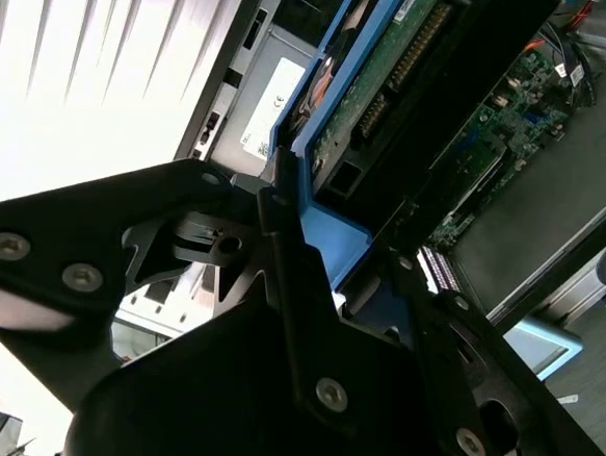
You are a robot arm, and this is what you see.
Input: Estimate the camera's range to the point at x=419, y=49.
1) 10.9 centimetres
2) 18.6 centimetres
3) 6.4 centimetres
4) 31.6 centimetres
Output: 1
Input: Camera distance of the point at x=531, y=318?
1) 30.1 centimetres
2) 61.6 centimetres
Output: 2
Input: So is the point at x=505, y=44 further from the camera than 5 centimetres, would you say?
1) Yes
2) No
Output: 1
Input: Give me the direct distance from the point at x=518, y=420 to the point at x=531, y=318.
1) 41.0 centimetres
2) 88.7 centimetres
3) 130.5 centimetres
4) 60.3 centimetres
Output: 4
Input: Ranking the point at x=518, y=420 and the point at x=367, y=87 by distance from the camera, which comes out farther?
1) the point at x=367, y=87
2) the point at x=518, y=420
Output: 1
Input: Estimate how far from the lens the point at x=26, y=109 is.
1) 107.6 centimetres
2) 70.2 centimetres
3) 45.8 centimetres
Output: 3
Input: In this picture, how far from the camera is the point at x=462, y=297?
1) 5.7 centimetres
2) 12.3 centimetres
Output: 2
